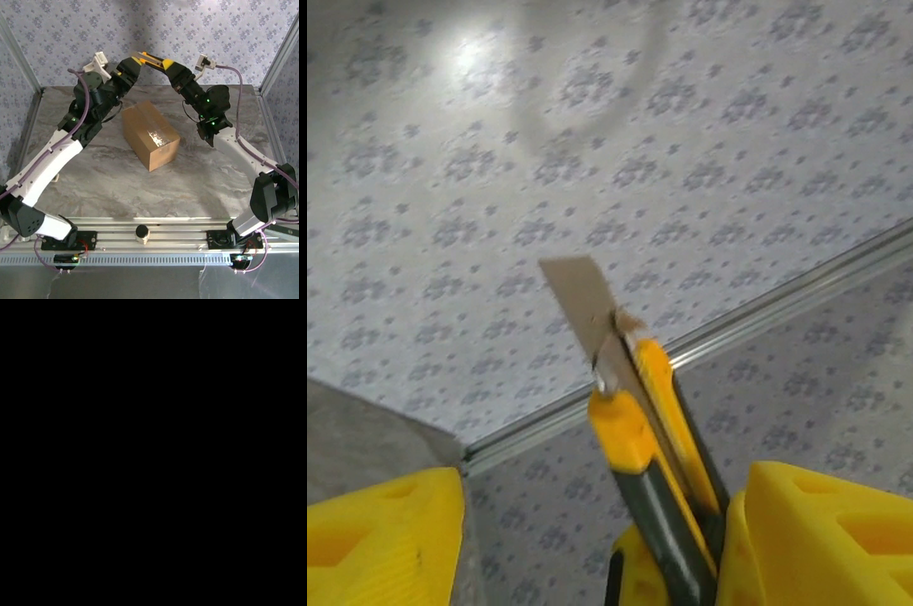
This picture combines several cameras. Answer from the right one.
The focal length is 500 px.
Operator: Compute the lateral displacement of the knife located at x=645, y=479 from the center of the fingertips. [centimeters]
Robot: 1.1cm right.
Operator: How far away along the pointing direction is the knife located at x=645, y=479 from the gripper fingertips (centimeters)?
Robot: About 2.4cm.
